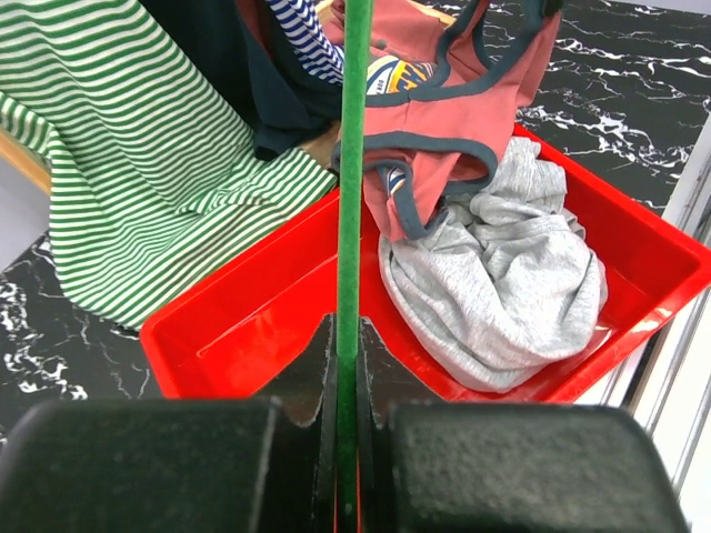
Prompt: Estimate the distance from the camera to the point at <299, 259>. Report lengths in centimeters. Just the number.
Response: 47.6

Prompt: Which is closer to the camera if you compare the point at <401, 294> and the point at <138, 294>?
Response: point at <401, 294>

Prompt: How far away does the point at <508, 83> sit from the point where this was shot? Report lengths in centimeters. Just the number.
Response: 45.1

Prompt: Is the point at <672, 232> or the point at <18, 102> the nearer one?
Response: point at <672, 232>

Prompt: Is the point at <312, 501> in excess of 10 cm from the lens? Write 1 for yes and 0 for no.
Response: 0

